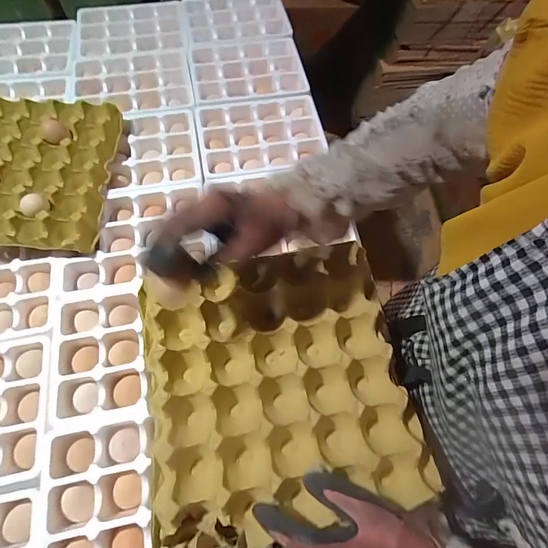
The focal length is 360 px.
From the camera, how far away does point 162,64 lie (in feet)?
2.70

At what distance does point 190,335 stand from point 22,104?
1.904 feet

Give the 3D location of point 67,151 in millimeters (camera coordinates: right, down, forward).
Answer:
(-360, -216, 633)

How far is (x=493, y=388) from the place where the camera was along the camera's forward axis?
246 millimetres

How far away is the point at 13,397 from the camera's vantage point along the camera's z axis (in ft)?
1.73

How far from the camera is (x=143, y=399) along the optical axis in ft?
1.65

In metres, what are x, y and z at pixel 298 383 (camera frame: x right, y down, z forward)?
(0.027, 0.119, 0.402)

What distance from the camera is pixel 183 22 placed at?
88.6cm

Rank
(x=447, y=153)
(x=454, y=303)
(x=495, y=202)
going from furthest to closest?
(x=447, y=153) → (x=454, y=303) → (x=495, y=202)

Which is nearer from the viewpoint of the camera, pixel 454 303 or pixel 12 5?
pixel 454 303

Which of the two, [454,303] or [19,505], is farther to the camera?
[19,505]

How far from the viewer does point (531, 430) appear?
8.94 inches

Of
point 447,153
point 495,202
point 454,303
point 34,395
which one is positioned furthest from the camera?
point 34,395

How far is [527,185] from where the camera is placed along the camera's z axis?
0.22 m

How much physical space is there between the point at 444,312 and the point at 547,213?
100mm

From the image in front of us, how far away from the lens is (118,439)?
50.2cm

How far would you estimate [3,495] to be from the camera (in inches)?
18.03

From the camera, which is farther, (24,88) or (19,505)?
(24,88)

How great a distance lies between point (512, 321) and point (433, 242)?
1478 millimetres

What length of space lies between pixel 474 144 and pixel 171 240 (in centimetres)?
26.9

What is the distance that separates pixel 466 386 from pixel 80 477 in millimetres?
461

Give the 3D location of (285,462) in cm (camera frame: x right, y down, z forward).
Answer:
(1.3, 19.8, 38.9)

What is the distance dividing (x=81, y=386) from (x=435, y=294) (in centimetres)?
49.6
